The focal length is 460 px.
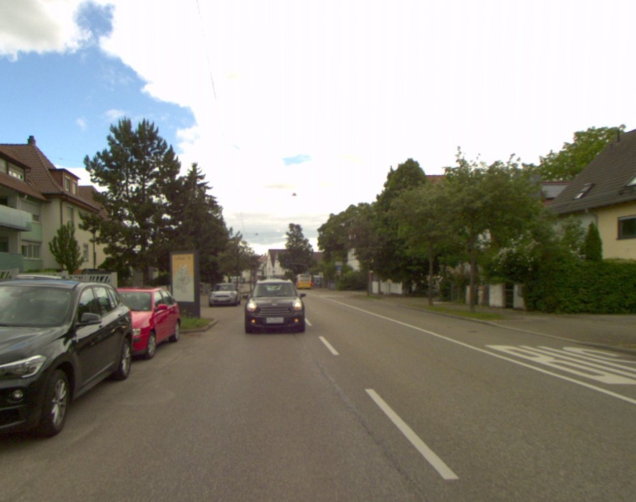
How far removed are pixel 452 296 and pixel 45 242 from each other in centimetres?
2932

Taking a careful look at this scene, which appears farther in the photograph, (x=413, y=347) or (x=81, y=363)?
(x=413, y=347)

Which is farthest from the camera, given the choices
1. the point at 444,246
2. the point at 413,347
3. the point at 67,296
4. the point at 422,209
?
the point at 444,246

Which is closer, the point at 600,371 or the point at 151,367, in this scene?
the point at 151,367

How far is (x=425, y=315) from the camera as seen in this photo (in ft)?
74.4

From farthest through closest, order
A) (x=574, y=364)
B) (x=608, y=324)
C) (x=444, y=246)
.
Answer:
(x=444, y=246), (x=608, y=324), (x=574, y=364)

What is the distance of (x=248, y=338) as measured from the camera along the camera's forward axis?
504 inches

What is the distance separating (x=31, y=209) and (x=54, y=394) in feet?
107

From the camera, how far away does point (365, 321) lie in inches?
733

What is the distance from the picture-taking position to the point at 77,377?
4.98 m

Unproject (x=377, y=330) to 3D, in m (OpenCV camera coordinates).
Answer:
(1.81, 2.66, 15.27)

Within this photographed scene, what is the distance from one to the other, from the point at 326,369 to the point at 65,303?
4.95 metres

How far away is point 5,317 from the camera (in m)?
6.30

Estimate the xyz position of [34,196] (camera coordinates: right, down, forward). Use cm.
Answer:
(-1982, -376, 3031)

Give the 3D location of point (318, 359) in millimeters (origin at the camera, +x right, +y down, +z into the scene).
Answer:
(-73, 2367, 9858)

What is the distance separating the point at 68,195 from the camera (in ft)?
110

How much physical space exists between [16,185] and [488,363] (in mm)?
30971

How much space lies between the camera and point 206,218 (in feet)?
189

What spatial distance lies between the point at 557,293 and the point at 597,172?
62.7ft

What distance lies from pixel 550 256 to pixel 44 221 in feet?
108

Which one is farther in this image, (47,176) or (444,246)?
(47,176)

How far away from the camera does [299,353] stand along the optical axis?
10519 millimetres

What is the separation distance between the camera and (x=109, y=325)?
648cm
